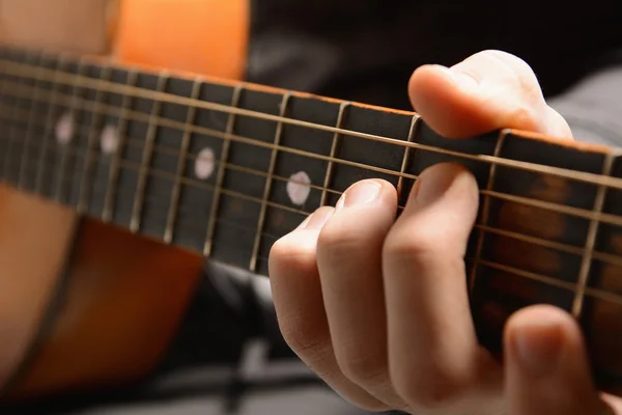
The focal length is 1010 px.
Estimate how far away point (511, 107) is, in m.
0.23
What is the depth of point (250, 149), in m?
0.29
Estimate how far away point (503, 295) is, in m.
0.23
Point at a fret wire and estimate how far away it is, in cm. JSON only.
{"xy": [267, 183], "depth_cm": 27.9}
